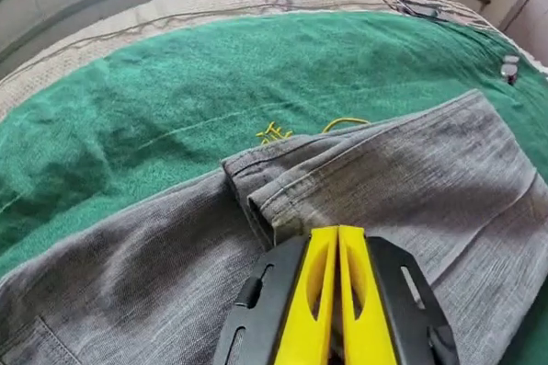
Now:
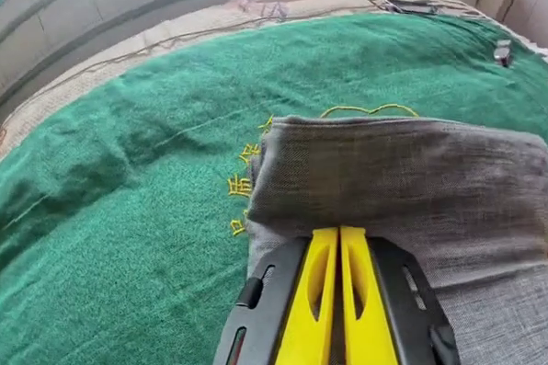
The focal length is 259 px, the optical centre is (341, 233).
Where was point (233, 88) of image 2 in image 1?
[230, 85]
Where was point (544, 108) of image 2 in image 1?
[546, 133]
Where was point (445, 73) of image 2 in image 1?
[454, 87]
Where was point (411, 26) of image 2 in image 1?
[423, 31]
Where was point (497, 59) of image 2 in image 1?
[504, 76]
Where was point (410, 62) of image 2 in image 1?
[421, 72]
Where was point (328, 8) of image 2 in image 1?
[337, 1]
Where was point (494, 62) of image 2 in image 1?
[501, 79]
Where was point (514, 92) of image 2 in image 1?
[519, 114]
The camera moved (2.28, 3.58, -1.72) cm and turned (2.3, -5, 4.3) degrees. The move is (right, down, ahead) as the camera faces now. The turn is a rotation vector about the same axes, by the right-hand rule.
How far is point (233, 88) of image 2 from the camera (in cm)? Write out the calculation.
Match in image 1: (230, 85)
Lens distortion: too large to triangulate
Depth by eye: about 27.3 cm
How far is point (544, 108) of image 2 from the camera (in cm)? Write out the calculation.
Match in image 1: (546, 133)
Lens distortion: too large to triangulate
Depth by eye: about 43.1 cm
